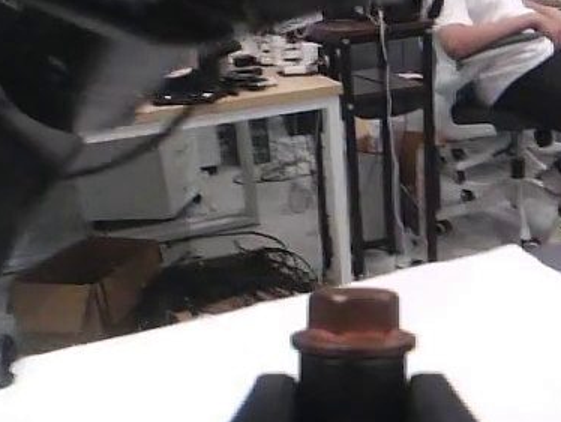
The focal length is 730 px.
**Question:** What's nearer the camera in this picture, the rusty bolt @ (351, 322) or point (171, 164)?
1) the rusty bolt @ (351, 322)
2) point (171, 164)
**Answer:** 1)

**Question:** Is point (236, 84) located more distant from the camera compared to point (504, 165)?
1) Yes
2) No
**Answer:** 2)

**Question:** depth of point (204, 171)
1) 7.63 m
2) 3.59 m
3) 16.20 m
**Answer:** 2)

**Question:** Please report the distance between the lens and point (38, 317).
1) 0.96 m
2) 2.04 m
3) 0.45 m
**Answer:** 2)

